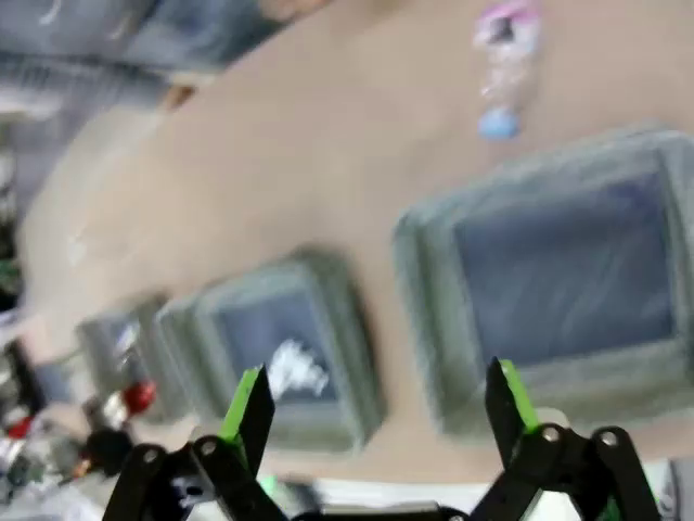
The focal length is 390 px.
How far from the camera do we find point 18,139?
296.6 cm

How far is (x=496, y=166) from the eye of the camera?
351mm

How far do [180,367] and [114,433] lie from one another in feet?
4.790

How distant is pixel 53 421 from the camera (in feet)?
5.746

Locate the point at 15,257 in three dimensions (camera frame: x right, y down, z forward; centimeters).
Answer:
(-384.8, -15.1, 349.8)

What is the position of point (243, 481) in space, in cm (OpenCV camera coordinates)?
(-2.4, 5.0, 8.4)

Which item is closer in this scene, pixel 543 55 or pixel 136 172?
pixel 543 55

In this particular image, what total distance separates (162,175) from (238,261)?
0.212 meters

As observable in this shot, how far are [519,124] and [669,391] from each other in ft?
0.940

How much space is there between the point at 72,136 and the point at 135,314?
257.8 centimetres

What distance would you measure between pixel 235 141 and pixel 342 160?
0.543 ft

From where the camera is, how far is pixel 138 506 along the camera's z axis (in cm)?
7.2

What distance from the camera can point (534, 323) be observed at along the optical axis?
0.360 metres

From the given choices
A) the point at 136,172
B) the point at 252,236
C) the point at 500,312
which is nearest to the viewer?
the point at 500,312

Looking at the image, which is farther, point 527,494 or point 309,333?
point 309,333

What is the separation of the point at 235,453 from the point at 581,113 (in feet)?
1.218

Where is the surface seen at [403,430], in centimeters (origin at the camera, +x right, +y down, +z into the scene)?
(7.4, 19.9, 46.6)

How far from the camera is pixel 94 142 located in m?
2.107

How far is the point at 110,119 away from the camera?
1.994 m

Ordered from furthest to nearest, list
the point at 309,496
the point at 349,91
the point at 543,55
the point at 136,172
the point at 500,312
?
the point at 309,496 → the point at 136,172 → the point at 349,91 → the point at 500,312 → the point at 543,55

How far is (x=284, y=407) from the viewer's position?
21.70 inches

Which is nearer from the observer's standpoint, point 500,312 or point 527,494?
point 527,494

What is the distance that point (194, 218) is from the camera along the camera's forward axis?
567mm
